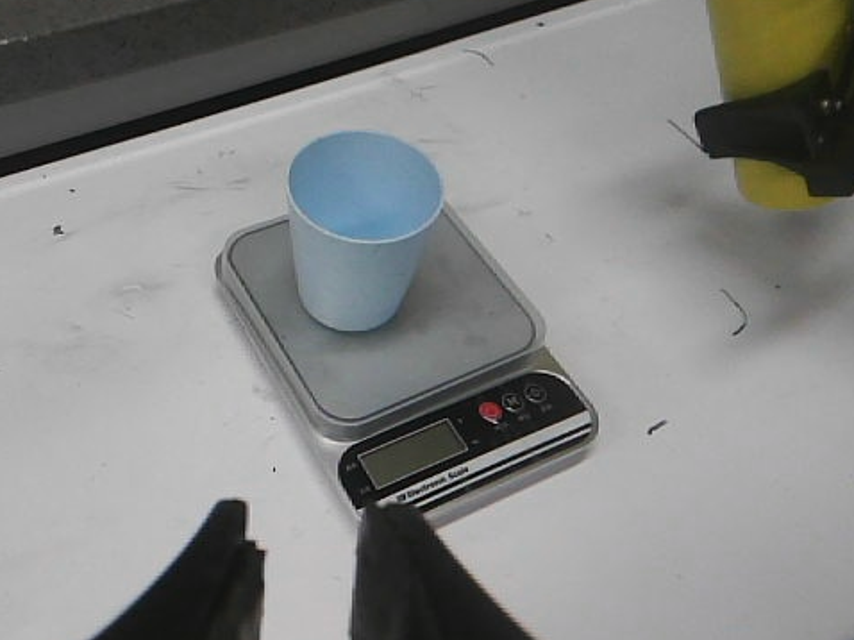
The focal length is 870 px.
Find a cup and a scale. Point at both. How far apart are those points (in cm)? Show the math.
Cup: pixel (365, 192), depth ≈ 45.5 cm
Scale: pixel (440, 410), depth ≈ 45.4 cm
Difference across the image ≈ 12.0 cm
Depth difference = 45.5 - 45.4 = 0.1 cm
Straight-line distance = √(difference across the image² + depth difference²) = √(12.0² + 0.1²) = 12.0 cm
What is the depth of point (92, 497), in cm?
43.8
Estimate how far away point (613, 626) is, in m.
0.415
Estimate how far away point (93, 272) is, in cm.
52.6
